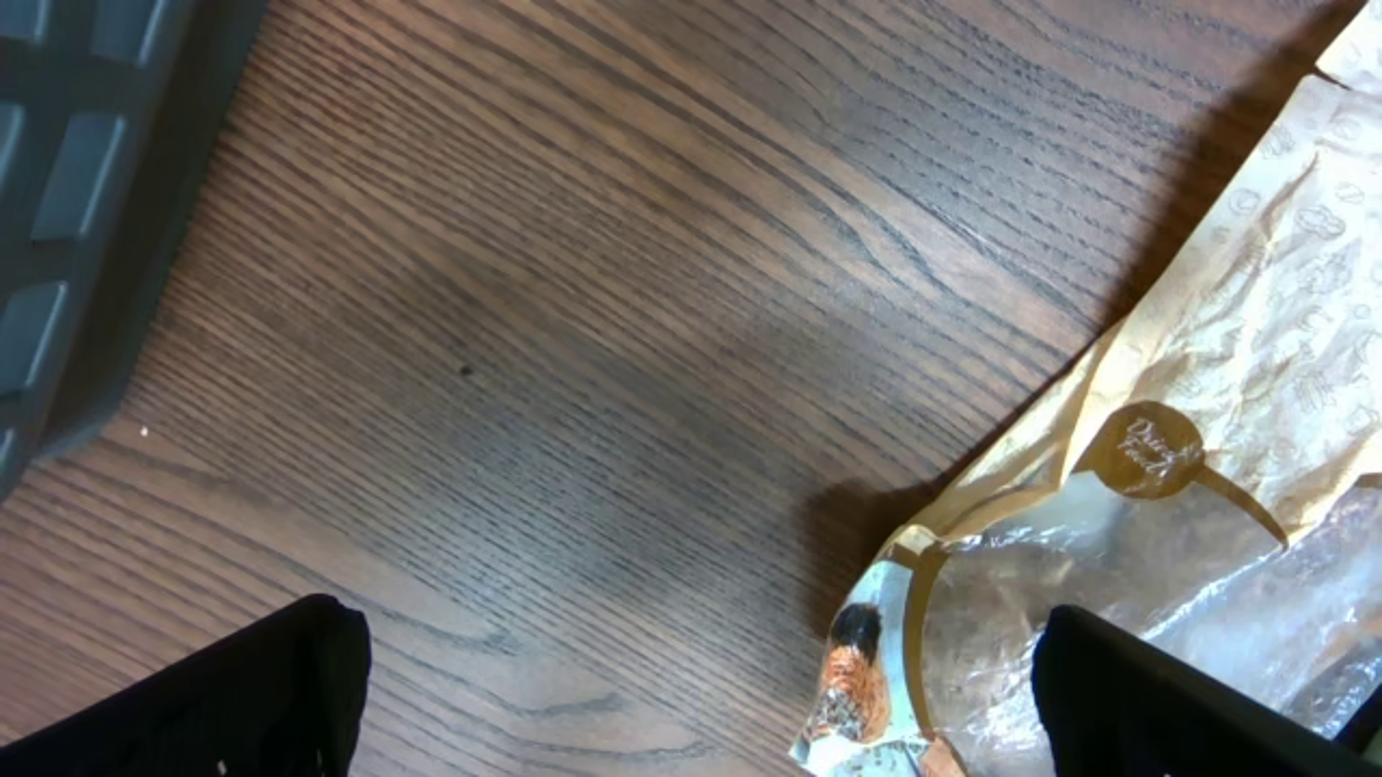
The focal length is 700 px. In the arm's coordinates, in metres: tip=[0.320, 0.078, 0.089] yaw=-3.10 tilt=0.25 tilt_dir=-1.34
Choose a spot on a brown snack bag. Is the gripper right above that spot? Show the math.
Brown snack bag: at (1169, 506)
Going straight down, the gripper lands at: (709, 437)
Error right in the image ≈ 0.107 m
Error up in the image ≈ -0.005 m
Image right, in the arm's axes = (cos(yaw), sin(yaw)) = (cos(-3.10), sin(-3.10)) = (-0.999, -0.042)
Image up, in the arm's axes = (-sin(yaw), cos(yaw)) = (0.042, -0.999)
Move = error right × image right + error up × image up = 0.107 × (-0.999, -0.042) + (-0.005) × (0.042, -0.999) = (-0.107, 0.001) m
Target = tip + move = (0.320, 0.078) + (-0.107, 0.001) = (0.213, 0.079) m
Length of the move = √((-0.107)² + 0.001²) = 0.107 m
Lined up (within 0.02 m)? 0.107 ≥ 0.02, so no
